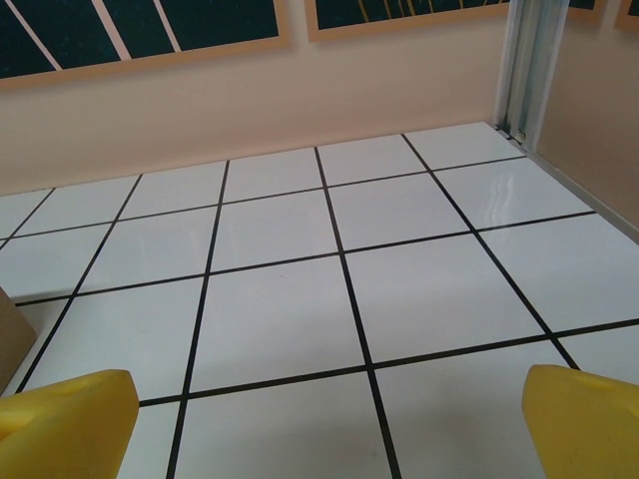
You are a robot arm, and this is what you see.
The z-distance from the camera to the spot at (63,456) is 70mm.
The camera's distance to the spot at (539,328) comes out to 216mm.
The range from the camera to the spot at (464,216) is 310mm.
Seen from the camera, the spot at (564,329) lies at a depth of 214mm.
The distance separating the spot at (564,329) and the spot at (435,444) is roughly 101mm.
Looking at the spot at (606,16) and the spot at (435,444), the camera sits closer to the spot at (435,444).
